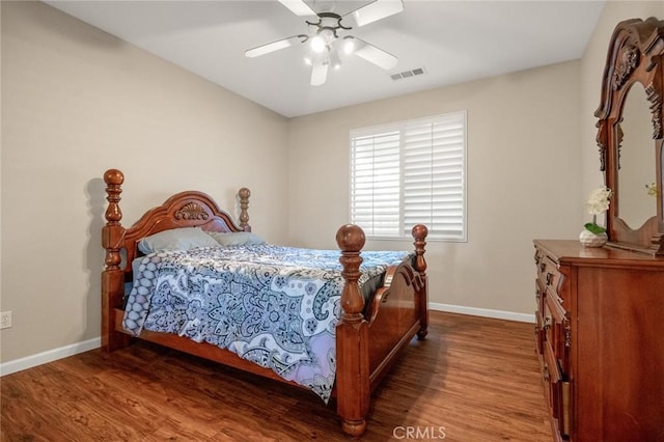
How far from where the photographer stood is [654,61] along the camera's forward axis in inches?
53.0

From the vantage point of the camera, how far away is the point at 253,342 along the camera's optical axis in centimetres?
187

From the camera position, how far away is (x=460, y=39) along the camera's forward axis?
2756mm

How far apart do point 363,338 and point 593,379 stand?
96cm

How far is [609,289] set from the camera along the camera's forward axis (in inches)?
47.8

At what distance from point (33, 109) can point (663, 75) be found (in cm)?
379

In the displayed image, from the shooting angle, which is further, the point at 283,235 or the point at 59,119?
the point at 283,235

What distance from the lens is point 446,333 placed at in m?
3.01

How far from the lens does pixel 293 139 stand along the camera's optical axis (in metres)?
4.89

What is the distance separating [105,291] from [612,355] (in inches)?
129

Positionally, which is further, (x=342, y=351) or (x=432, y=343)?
(x=432, y=343)

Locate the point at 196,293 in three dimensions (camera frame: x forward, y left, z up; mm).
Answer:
(2191, 961, -512)

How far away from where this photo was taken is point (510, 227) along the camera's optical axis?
3.38 metres

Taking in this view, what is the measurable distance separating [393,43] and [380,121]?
136 cm

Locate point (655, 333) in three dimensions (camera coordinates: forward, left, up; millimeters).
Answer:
(1166, -1220, -425)

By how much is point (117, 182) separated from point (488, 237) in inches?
146

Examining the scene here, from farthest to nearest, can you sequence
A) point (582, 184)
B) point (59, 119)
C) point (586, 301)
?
point (582, 184) → point (59, 119) → point (586, 301)

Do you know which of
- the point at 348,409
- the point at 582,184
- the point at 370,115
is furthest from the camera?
the point at 370,115

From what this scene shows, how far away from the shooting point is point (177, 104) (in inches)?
131

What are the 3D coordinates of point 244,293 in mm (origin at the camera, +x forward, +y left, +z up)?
(1987, 564, -464)

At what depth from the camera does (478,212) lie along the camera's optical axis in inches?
139

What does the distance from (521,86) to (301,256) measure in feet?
9.73

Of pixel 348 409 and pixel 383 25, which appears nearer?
pixel 348 409
